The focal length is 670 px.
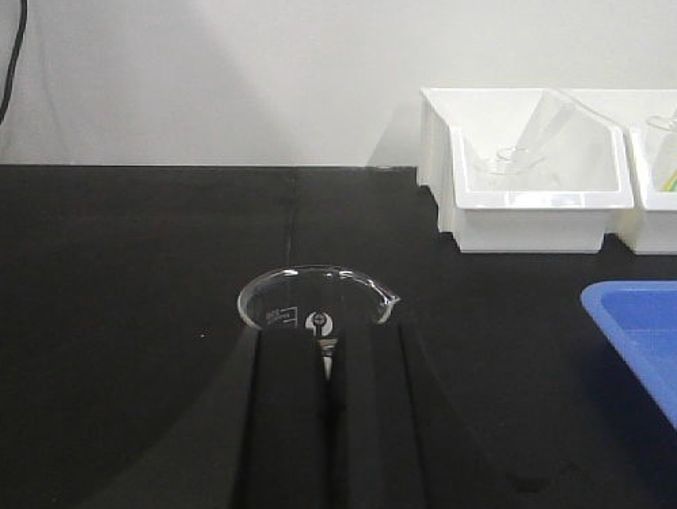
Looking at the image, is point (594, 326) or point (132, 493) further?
point (594, 326)

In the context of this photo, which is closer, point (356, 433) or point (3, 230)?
point (356, 433)

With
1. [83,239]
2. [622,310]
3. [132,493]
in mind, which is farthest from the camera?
[83,239]

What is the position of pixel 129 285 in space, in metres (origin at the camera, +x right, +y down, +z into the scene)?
(-0.172, 0.026, 0.554)

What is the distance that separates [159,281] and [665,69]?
659mm

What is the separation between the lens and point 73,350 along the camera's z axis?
467 millimetres

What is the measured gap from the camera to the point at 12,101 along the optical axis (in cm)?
80.2

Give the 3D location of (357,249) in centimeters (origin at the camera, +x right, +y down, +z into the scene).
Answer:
(1.8, -0.5, 62.5)

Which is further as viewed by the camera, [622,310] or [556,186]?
[556,186]

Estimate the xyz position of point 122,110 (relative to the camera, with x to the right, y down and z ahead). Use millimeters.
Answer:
(-265, -176, 813)

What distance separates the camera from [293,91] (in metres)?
0.812

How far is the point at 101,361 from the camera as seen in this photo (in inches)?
17.94

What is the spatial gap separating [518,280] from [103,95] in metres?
0.539

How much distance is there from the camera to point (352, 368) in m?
0.100

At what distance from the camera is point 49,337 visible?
0.482 m

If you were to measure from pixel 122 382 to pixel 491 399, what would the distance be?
23.4cm

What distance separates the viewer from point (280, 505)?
0.079m

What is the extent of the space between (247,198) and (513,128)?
31.7cm

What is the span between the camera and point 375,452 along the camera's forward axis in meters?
0.084

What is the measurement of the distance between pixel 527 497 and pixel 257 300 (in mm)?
172

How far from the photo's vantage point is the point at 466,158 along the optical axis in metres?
0.591

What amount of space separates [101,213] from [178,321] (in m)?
0.245

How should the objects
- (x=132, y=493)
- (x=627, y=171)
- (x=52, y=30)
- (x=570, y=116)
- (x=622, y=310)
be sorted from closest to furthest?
(x=132, y=493) < (x=622, y=310) < (x=627, y=171) < (x=570, y=116) < (x=52, y=30)
